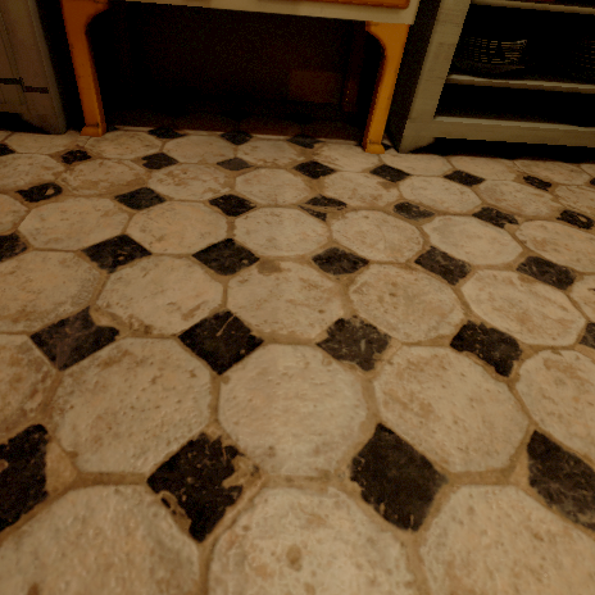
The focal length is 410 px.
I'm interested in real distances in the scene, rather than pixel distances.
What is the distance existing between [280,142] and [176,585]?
4.94 feet

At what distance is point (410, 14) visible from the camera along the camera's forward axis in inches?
54.1

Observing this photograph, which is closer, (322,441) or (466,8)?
(322,441)

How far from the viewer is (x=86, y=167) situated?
4.29ft

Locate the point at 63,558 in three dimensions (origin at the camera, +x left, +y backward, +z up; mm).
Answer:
(299, -504, -331)

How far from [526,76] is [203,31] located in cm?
140

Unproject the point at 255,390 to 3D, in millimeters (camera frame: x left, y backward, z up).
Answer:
(77, -735, -167)

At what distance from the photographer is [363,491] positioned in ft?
2.05

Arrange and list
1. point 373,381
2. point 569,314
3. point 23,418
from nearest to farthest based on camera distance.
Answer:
point 23,418, point 373,381, point 569,314

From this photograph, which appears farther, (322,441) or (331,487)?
(322,441)

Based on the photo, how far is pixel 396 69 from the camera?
1.48 m

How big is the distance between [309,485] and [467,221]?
1.00 meters

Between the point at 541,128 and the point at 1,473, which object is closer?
the point at 1,473

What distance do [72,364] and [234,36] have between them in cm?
178

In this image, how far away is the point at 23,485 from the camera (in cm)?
56

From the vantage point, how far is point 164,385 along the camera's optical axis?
28.2 inches

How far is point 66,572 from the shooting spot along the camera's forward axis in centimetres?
49

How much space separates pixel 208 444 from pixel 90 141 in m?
1.31

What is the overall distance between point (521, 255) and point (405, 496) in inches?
32.8

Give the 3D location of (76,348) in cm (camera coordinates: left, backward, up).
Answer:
(42, -75, -10)

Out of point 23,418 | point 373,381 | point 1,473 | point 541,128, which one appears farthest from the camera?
point 541,128

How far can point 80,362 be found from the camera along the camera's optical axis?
2.39ft

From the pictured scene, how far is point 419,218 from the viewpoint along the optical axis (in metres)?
1.29
